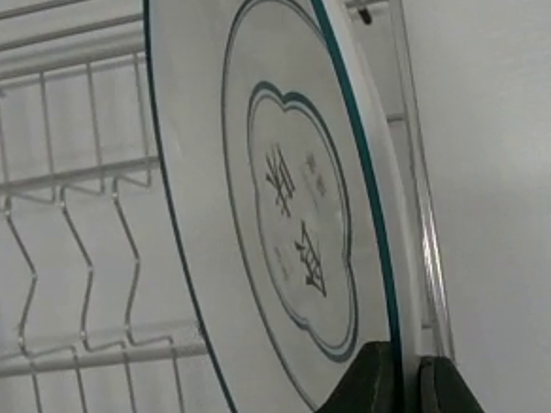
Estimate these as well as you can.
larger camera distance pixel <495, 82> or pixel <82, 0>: Pixel <82, 0>.
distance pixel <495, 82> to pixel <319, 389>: 23.6 cm.
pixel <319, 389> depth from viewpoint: 21.0 cm.
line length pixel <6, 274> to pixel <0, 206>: 4.2 cm.
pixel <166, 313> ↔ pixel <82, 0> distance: 18.7 cm.
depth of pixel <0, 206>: 49.1 cm.
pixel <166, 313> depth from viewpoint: 44.9 cm.
